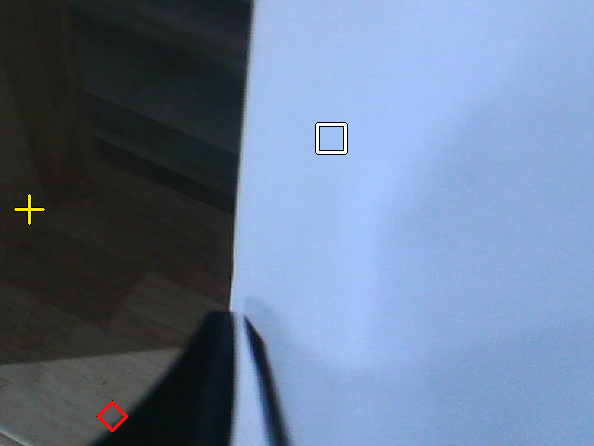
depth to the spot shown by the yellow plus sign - 589 millimeters
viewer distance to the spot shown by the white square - 82 millimeters
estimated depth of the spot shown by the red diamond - 511 millimeters
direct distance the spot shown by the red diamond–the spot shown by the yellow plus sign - 227 millimeters
